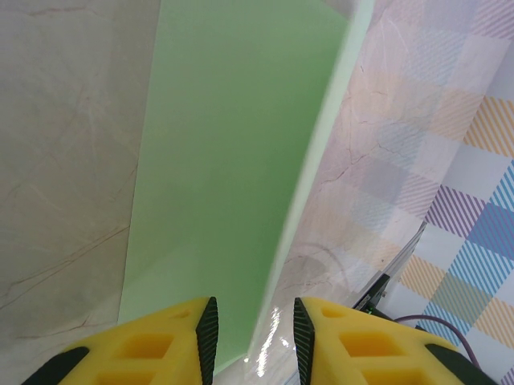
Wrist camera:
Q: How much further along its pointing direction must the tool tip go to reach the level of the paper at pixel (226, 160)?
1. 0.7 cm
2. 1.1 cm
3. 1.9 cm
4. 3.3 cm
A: 4. 3.3 cm
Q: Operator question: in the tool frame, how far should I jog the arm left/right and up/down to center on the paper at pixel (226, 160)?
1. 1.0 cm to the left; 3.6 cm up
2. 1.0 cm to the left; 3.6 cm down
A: 1. 1.0 cm to the left; 3.6 cm up
